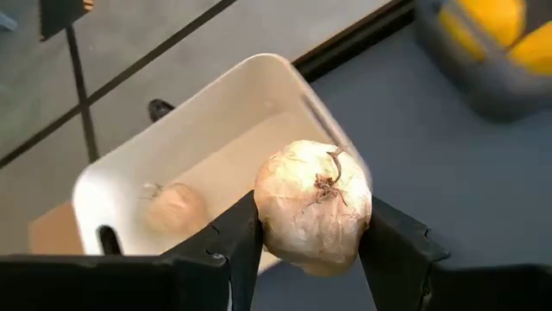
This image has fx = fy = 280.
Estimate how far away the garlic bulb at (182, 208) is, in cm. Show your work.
Real span ≈ 4.4 cm
Edge pixels: (159, 232), (197, 194)
Span in pixels = √((197 − 159)² + (232 − 194)²) = 54 px
Depth = focal length × real span ÷ span in pixels = 280 × 4.4 ÷ 54 = 22.8 cm
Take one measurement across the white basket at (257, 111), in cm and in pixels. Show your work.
Real span ≈ 19.6 cm
Edge pixels: (75, 213), (321, 103)
Span in pixels = √((321 − 75)² + (213 − 103)²) = 269 px
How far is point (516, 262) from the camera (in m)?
0.197
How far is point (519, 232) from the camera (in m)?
0.200
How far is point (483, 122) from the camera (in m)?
0.225
